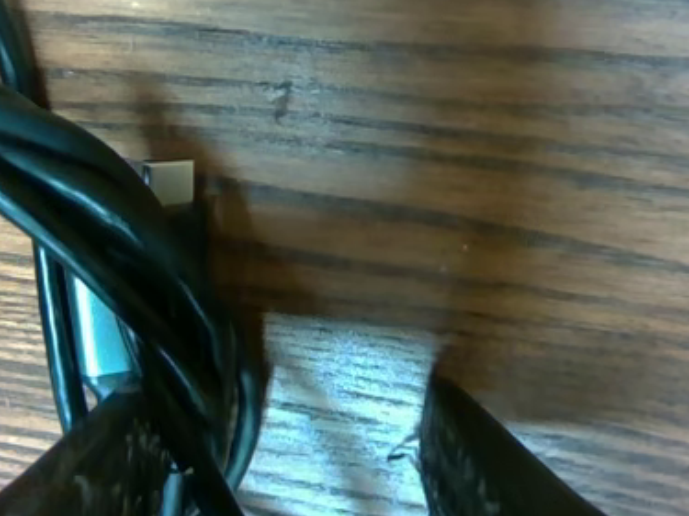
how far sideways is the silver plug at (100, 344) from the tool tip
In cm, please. 3 cm to the left.
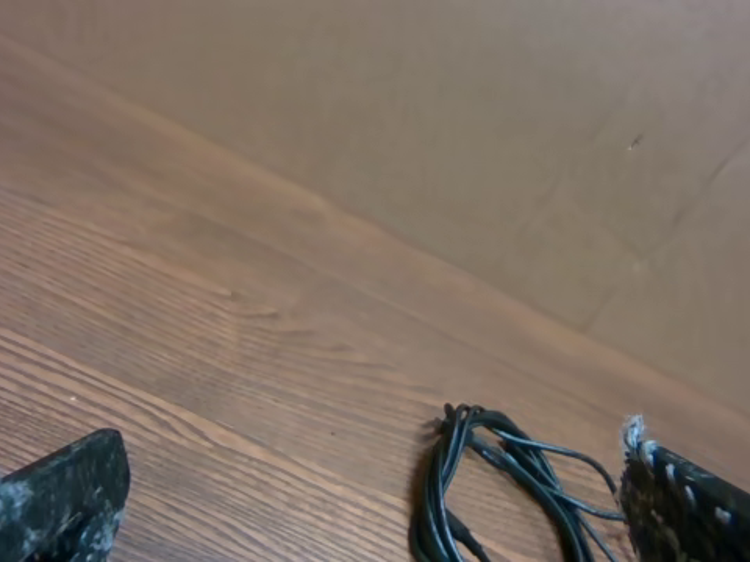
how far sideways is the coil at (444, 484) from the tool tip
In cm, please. 4 cm to the right.
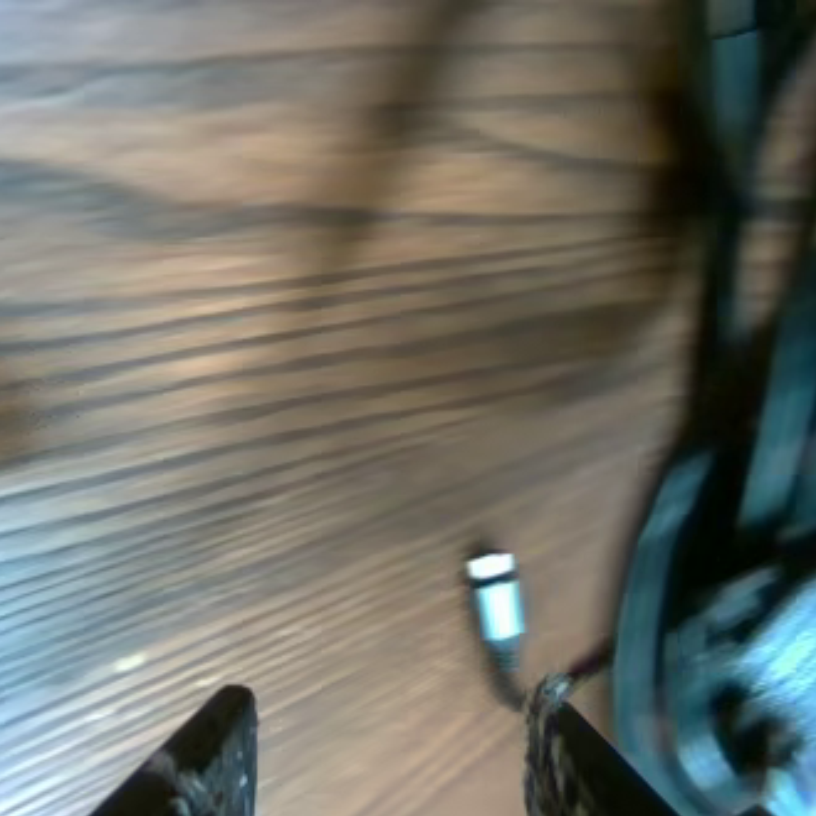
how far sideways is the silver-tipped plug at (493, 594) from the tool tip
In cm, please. 2 cm to the right.
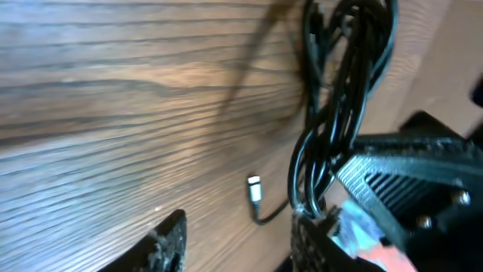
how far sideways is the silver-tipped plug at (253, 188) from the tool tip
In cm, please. 1 cm to the right.
